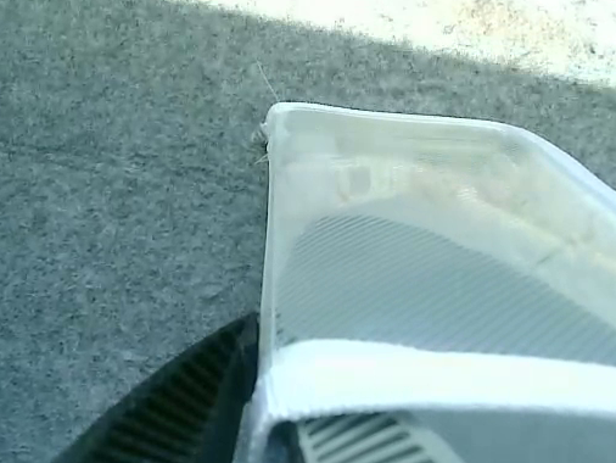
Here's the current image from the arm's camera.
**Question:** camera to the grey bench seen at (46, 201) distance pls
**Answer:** Around 27.2 centimetres

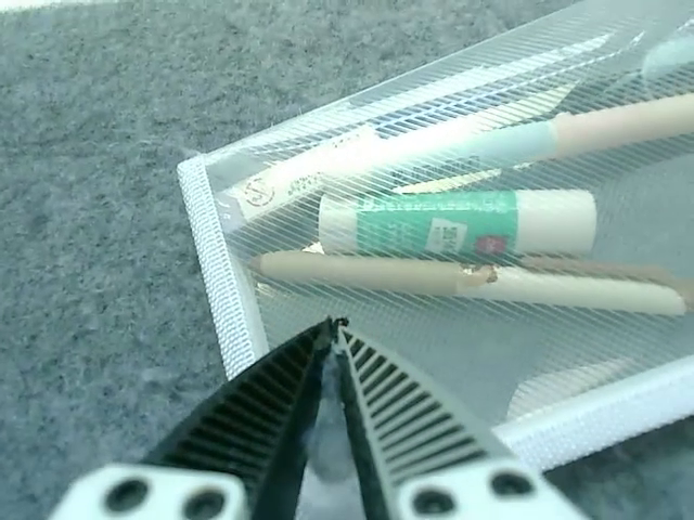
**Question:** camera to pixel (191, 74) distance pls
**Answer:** Around 20.4 centimetres

